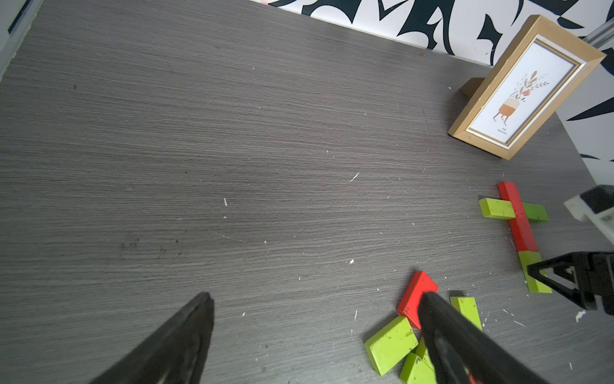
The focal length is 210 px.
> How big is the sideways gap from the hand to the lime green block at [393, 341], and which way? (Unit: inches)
3.7 to the right
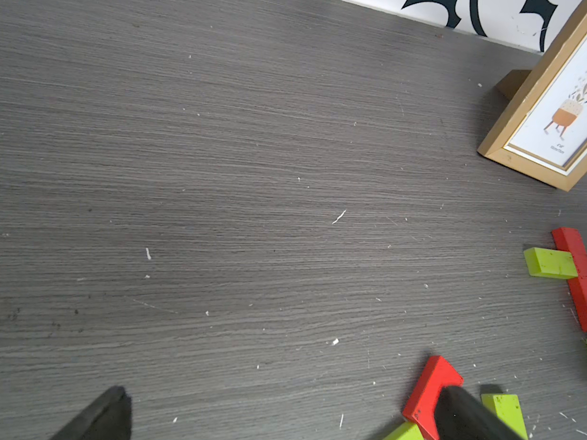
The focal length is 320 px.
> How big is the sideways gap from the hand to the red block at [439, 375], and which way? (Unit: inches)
5.6 to the right
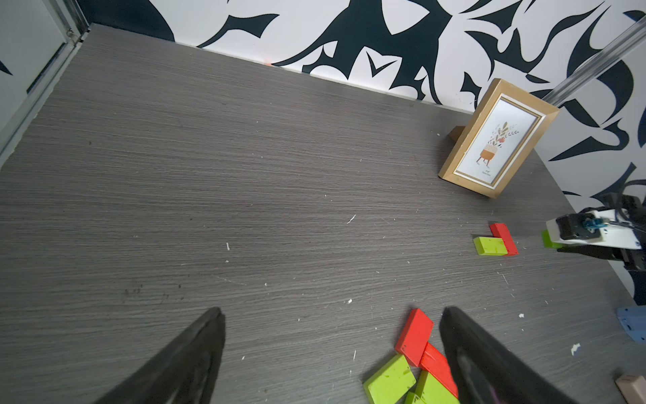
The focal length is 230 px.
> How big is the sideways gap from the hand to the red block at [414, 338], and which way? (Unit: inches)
4.4 to the right
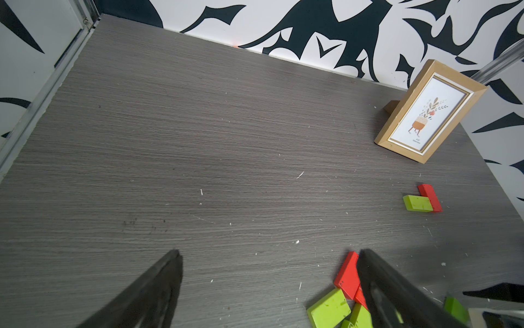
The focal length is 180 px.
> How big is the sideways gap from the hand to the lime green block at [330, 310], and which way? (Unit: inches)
3.6 to the right
